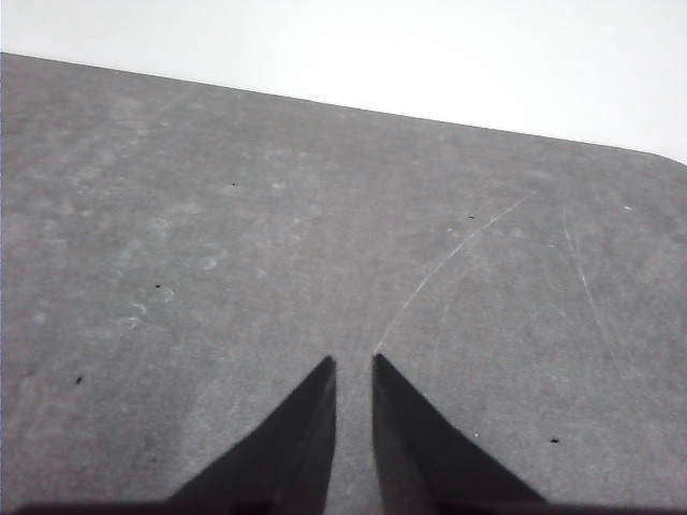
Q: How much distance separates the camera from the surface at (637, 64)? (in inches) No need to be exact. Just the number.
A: 24
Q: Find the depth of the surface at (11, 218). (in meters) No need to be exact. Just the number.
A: 0.35
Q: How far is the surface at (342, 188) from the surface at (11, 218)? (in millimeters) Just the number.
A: 268
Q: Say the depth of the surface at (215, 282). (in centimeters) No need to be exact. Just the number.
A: 32
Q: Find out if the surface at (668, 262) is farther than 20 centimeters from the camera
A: yes
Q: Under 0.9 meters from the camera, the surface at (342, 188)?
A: yes
